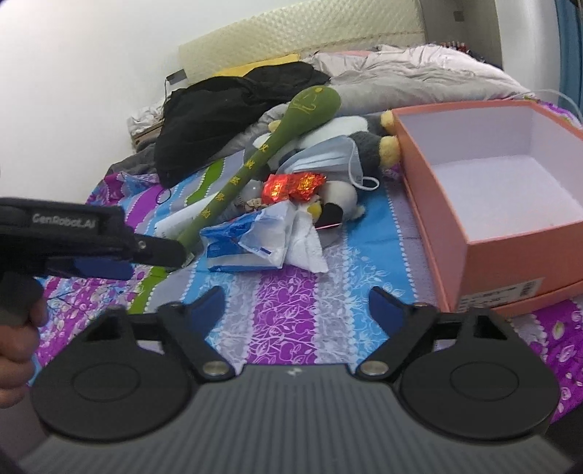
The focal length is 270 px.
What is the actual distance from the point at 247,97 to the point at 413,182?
547mm

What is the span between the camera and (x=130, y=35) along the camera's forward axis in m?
1.511

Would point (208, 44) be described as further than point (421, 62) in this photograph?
Yes

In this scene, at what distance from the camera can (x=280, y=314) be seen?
30.0cm

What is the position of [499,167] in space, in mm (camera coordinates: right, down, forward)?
(376, -107, 389)

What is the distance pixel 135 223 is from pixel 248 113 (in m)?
0.414

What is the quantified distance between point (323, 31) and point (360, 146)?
5.518 feet

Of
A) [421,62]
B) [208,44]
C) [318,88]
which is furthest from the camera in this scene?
[208,44]

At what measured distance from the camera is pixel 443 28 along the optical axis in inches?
55.56

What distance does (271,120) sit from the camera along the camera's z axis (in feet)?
2.177

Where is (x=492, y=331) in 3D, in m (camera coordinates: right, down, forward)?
(0.065, 0.035, 0.067)

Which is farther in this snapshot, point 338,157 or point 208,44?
point 208,44

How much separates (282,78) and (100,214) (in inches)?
38.87

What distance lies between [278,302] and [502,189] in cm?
39.2

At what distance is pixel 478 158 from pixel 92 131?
1.918 m

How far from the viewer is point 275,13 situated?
1.466 metres

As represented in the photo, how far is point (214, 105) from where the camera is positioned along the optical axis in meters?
0.651

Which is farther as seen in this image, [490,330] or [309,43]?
[309,43]

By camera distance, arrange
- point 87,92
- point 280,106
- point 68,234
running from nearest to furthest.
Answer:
point 68,234, point 280,106, point 87,92

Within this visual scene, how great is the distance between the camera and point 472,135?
1.329ft

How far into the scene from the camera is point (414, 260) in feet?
1.008

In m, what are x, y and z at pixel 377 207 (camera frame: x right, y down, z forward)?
(0.126, -0.029, 0.409)

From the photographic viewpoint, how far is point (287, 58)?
1593 mm
